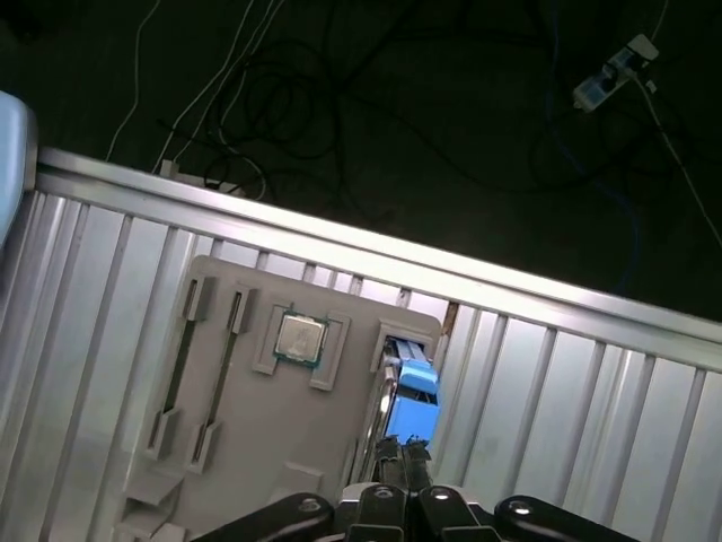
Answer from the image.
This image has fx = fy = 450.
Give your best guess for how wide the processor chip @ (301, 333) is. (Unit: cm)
3.4
